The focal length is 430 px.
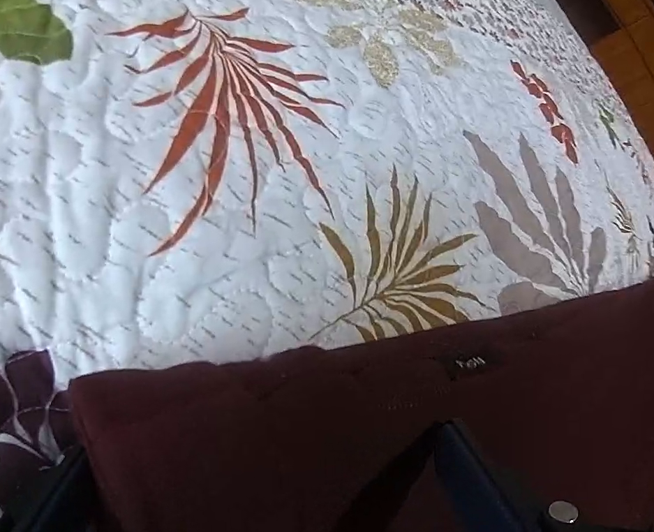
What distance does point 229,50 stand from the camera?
0.142 metres

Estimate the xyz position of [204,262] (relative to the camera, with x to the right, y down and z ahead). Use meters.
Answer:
(-0.033, -0.001, 0.112)

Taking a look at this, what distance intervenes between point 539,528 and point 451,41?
26.6cm

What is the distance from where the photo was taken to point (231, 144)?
129 millimetres

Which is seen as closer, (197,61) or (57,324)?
(57,324)

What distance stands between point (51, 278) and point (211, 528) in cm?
7.1

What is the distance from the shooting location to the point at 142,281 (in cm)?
10.1

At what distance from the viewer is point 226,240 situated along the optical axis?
0.118 m

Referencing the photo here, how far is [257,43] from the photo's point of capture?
0.151m

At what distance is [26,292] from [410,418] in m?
0.109

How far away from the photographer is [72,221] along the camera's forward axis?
9.4cm

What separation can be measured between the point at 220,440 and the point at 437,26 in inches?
10.46

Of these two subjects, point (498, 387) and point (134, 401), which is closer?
point (134, 401)

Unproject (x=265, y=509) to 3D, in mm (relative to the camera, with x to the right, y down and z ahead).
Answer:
(-13, 57, 87)

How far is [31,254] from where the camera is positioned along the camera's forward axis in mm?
85

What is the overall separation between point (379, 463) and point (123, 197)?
10.0 cm

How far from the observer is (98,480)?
7.8cm

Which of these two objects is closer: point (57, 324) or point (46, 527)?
point (46, 527)

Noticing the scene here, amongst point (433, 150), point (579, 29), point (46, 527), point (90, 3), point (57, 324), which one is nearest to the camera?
point (46, 527)

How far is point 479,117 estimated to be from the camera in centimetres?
22.2

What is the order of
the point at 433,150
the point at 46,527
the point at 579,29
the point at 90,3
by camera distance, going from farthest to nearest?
the point at 579,29
the point at 433,150
the point at 90,3
the point at 46,527

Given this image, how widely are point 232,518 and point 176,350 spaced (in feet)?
0.144

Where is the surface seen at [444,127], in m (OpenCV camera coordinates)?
(0.060, -0.069, 0.198)
